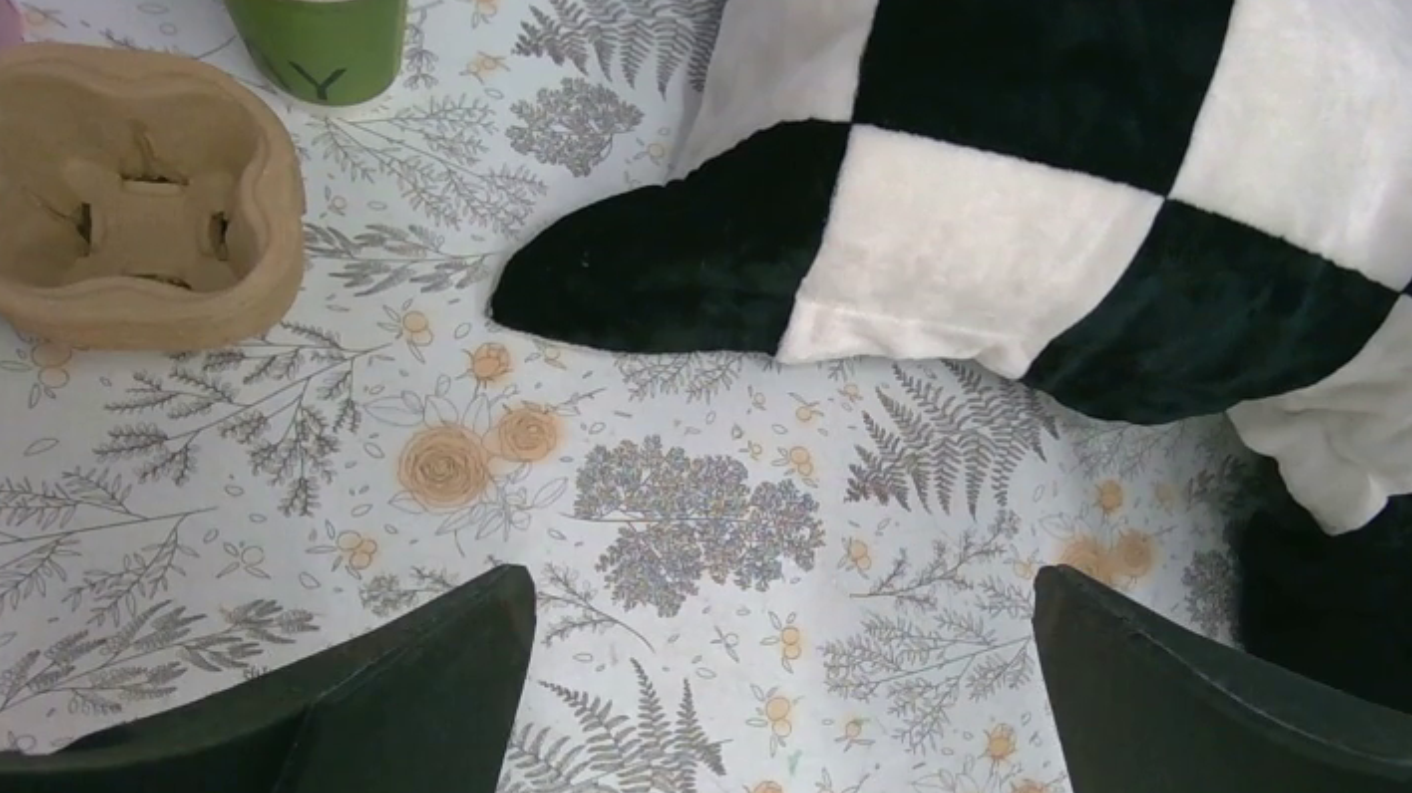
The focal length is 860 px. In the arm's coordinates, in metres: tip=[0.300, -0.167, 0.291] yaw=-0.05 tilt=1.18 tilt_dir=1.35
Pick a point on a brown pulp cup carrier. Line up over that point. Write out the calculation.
Brown pulp cup carrier: pixel (122, 156)
Going straight down, the gripper lands at: (562, 653)
Offset right in the picture ≈ -0.191 m
Offset up in the picture ≈ 0.184 m
Picture right, in the arm's axes = (cos(yaw), sin(yaw)) = (cos(-0.05), sin(-0.05)) = (0.999, -0.050)
Picture up, in the arm's axes = (-sin(yaw), cos(yaw)) = (0.050, 0.999)
Move = offset right · picture right + offset up · picture up = -0.191 · (0.999, -0.050) + 0.184 · (0.050, 0.999) = (-0.182, 0.193) m
Goal = tip + move = (0.300, -0.167) + (-0.182, 0.193) = (0.118, 0.026) m
Length of the move = √((-0.182)² + 0.193²) = 0.265 m
Already lined up (within 0.02 m)? 0.265 ≥ 0.02, so no
